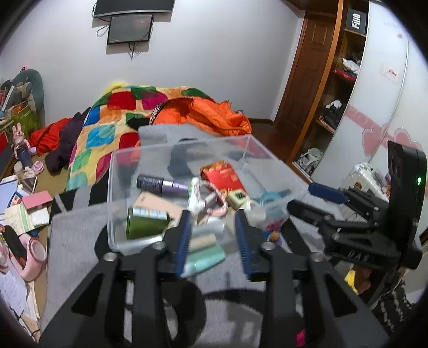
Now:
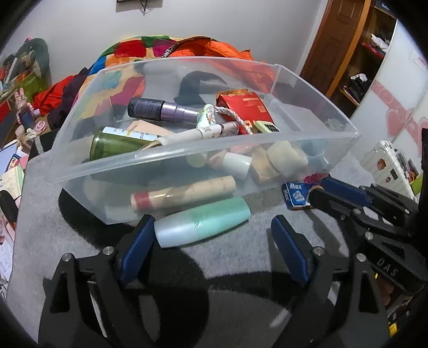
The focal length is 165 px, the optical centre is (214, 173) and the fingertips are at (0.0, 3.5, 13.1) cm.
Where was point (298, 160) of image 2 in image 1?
[258, 218]
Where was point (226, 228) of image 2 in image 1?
[212, 264]
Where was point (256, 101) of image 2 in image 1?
[230, 171]
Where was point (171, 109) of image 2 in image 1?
[169, 185]
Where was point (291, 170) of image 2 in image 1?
[254, 224]
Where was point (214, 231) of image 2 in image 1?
[205, 267]
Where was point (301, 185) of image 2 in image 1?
[264, 231]
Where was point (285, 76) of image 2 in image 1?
[253, 145]
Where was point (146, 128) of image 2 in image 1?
[154, 202]
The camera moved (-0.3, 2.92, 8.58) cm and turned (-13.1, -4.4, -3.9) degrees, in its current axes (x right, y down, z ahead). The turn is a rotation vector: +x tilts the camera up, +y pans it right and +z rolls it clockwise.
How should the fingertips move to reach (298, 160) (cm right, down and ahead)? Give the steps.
Match in image 1: (258, 218)
Lens distortion: too large to triangulate
Depth by eye ≈ 11.7 cm
Right of the camera ≈ 6.6 cm
Down from the camera ≈ -1.0 cm
Offset = (right, down, depth) - fingertips = (6.6, -1.0, 11.7) - (0.0, 3.5, 13.1) = (6.6, -4.5, -1.4) cm
Between the fingers? no
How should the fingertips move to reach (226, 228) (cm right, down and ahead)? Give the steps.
Match in image 1: (212, 264)
Lens distortion: too large to triangulate
Depth by eye ≈ 11.7 cm
Right of the camera ≈ 0.9 cm
Down from the camera ≈ 4.1 cm
Offset = (right, down, depth) - fingertips = (0.9, 4.1, 11.7) - (0.0, 3.5, 13.1) = (0.9, 0.6, -1.4) cm
Between the fingers? yes
